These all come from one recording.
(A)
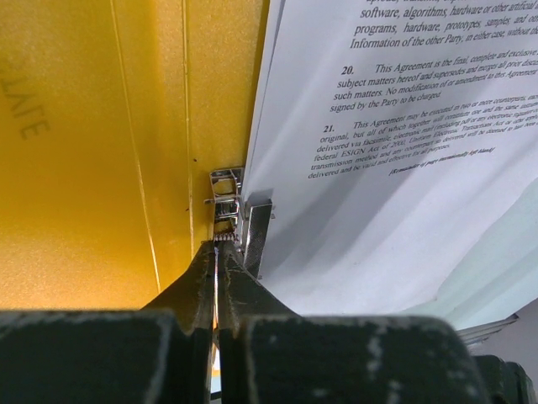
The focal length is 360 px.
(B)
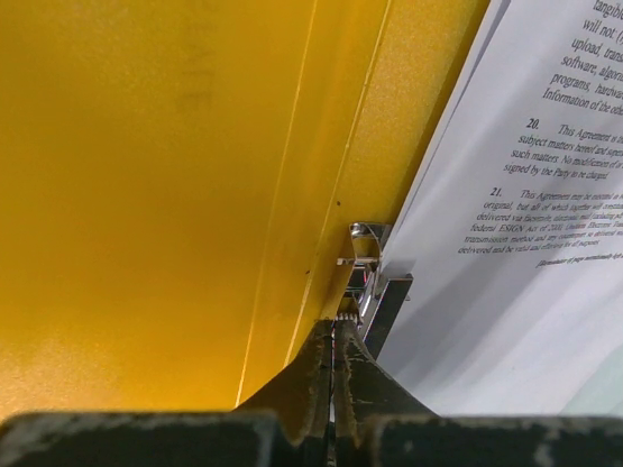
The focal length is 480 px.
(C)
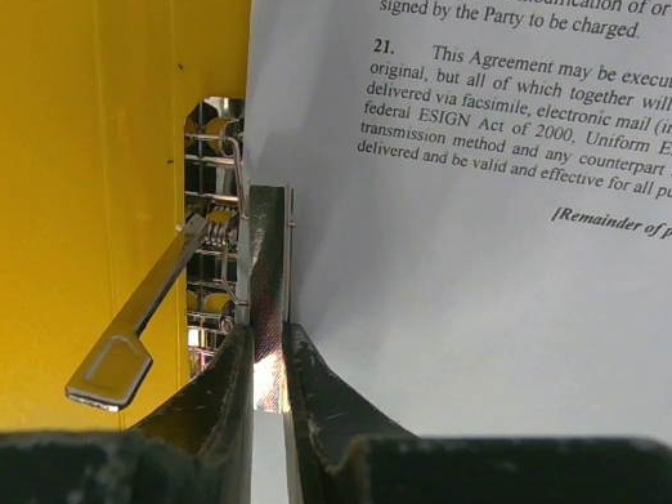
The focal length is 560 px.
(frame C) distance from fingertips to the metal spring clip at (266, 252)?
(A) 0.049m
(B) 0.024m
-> B
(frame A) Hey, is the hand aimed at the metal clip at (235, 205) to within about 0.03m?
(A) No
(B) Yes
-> B
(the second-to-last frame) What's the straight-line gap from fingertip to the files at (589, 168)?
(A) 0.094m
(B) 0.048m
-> A
